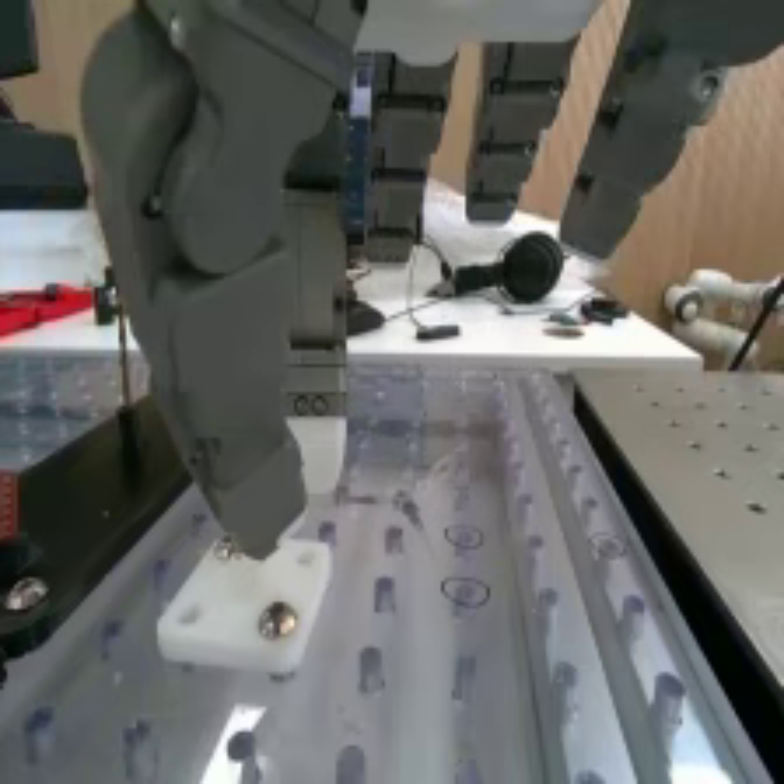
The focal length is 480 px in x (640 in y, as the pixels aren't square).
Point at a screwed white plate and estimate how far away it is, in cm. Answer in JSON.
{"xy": [225, 631], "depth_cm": 12.5}
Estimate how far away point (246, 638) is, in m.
0.12
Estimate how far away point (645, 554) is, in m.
0.16
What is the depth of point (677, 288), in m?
2.18
